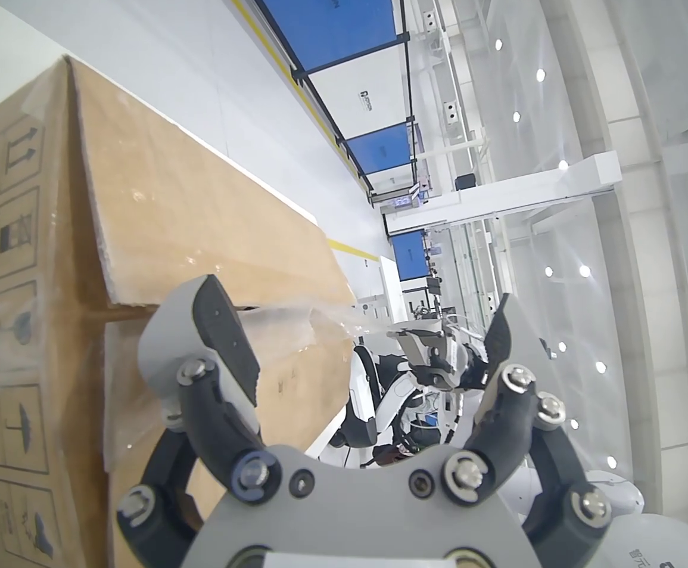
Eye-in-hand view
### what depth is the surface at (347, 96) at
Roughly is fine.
3.0 m

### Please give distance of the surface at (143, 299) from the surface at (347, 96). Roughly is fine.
3.5 m

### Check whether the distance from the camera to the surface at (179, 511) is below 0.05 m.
no

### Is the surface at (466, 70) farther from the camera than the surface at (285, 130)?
yes

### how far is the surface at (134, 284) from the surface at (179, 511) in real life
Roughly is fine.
0.1 m

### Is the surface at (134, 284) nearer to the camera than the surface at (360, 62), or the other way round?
the surface at (134, 284)

